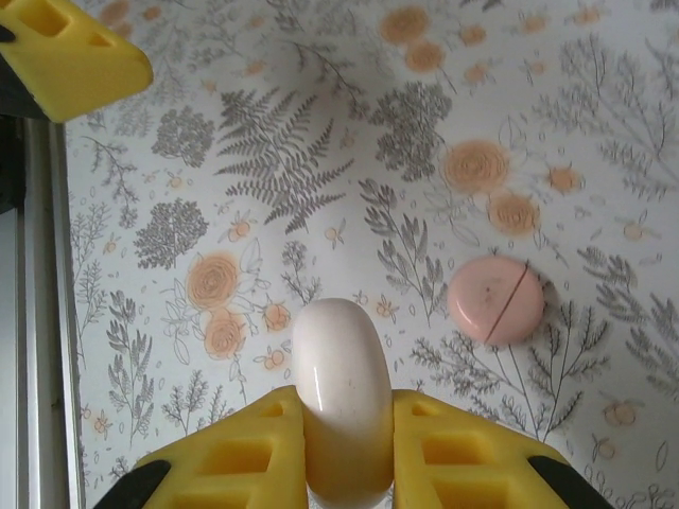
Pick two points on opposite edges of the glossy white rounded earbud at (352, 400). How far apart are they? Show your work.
Real size ~ 1.8 cm
Endpoints: (303, 407), (391, 396)
Size in the image = sqrt((391 - 303)**2 + (407 - 396)**2) = 89 px
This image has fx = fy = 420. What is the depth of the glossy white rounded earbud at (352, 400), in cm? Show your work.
Depth = focal length * real size / size in the image = 420 * 1.8 / 89 = 8.5 cm
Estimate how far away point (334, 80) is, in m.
0.331
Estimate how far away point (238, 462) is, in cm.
7.2
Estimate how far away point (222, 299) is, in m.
0.283
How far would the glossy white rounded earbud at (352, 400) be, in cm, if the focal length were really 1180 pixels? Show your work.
Depth = focal length * real size / size in the image = 1180 * 1.8 / 89 = 23.9 cm
